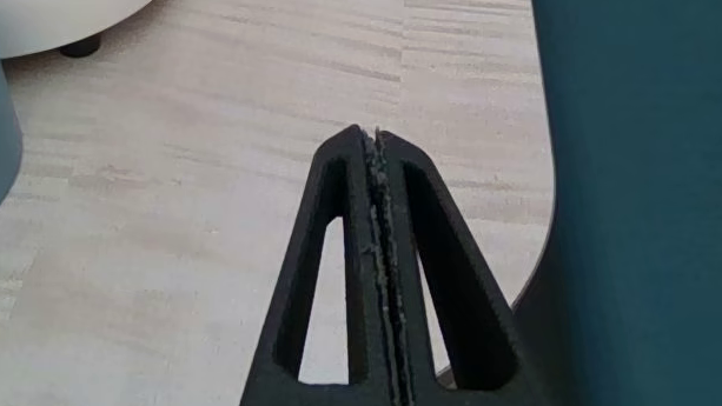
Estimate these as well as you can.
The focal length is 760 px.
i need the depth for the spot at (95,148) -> 11.9 inches.
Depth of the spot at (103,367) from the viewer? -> 9.5 inches.
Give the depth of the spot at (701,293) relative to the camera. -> 24.3 inches.
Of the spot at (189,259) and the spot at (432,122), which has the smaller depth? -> The spot at (189,259).
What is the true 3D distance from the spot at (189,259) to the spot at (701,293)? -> 18.9 inches.
